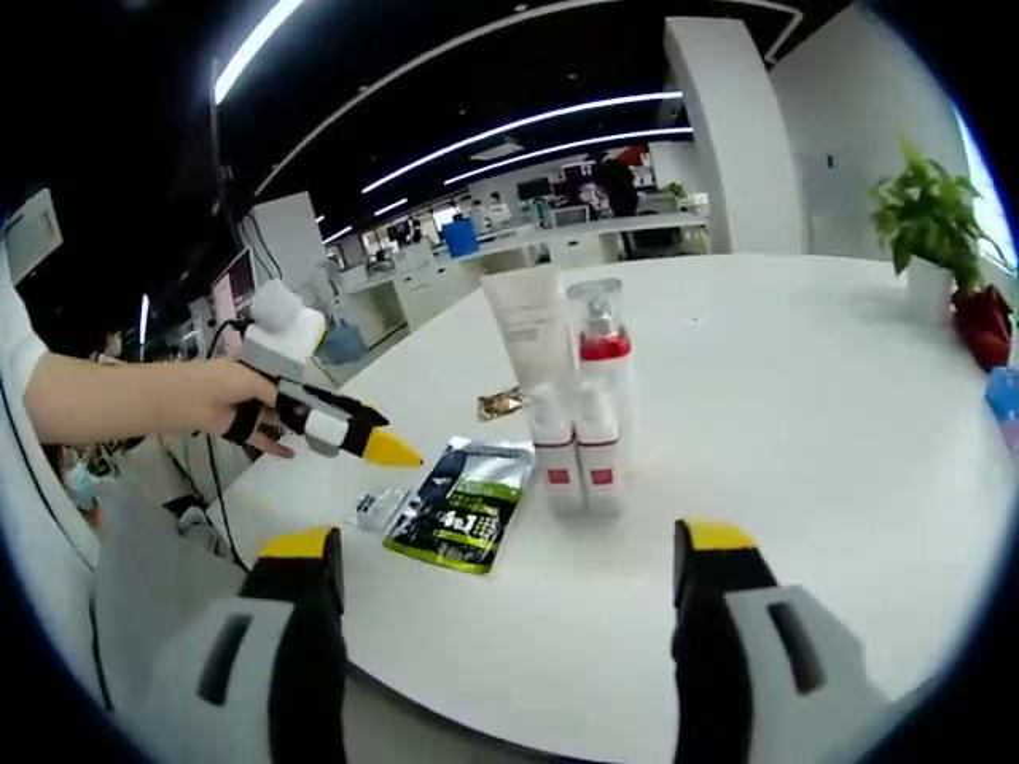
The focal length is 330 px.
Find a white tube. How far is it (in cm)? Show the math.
Pixel: (526, 298)
Edges: (502, 338), (568, 325)
Size in pixels = √((568 − 502)² + (338 − 325)²) = 67 px
Physical size ≈ 4.9 cm
Distance = focal length × physical size / size in pixels = 330 × 4.9 / 67 = 24.1 cm
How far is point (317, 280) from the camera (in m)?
3.623
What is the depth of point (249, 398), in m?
0.213
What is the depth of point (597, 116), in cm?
397.7
